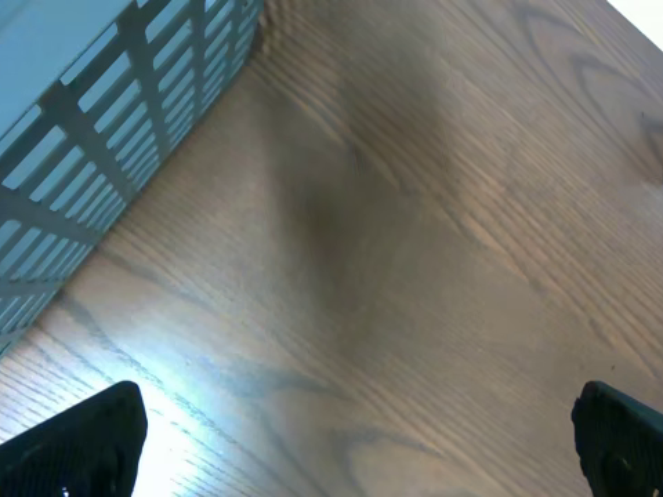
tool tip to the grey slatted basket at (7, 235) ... 175 millimeters
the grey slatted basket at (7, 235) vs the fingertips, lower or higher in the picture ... higher
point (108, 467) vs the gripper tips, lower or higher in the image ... lower
